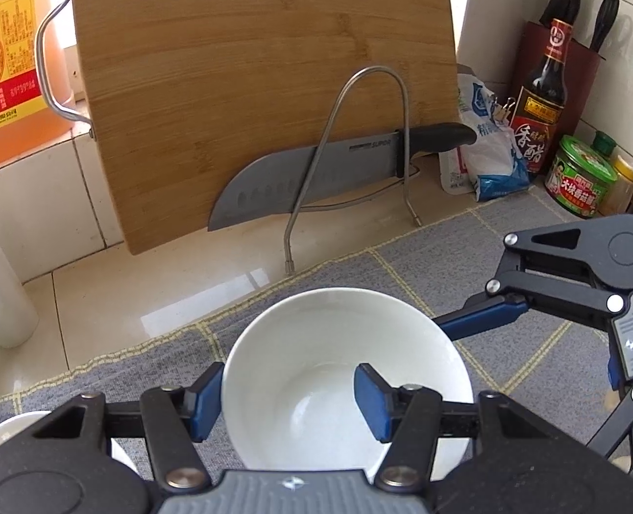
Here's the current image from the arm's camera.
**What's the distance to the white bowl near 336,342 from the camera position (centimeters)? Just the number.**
18.2

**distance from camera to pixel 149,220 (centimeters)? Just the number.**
20.4

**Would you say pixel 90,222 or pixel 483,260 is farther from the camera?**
pixel 483,260

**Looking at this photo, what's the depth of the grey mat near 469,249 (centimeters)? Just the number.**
33.0

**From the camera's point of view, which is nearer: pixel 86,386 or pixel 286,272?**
pixel 86,386

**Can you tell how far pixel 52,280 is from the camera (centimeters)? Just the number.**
25.1

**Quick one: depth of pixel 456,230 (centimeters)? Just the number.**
34.8

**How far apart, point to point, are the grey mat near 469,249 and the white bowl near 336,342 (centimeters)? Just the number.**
20.8

